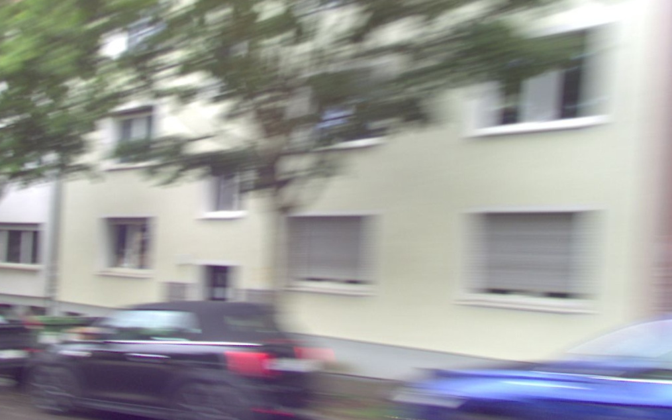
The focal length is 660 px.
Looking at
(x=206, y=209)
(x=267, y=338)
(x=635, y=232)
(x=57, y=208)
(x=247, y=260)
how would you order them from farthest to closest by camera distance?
(x=57, y=208), (x=206, y=209), (x=247, y=260), (x=635, y=232), (x=267, y=338)

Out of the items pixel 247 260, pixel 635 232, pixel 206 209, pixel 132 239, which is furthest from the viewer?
pixel 132 239

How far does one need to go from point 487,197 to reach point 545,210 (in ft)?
3.01

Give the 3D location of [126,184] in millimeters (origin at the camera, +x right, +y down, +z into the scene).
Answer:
(-5449, -685, 16773)

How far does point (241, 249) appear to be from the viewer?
47.6 feet

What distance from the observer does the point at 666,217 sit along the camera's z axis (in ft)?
34.8

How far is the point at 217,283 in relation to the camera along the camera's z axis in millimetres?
15014

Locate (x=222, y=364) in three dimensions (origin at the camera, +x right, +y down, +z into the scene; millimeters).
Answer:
(-1108, 1480, 6376)

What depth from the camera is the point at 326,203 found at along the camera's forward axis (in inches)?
531

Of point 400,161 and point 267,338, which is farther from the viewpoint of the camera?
point 400,161

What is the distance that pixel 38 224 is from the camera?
18673 millimetres

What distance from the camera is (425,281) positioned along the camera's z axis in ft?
40.1

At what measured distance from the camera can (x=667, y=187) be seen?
35.0ft

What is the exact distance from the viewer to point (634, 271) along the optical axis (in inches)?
419

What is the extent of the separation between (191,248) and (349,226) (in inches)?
164

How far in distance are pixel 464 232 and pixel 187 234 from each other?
21.7ft

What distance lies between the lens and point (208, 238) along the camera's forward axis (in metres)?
15.0

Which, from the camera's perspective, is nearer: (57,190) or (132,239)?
(57,190)

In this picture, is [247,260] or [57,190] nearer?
[247,260]

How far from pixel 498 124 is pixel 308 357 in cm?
655

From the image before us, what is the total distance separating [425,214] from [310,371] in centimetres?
587

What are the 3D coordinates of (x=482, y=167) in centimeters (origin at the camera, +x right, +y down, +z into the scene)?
(240, -67, 1197)

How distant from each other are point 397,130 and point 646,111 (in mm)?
3577
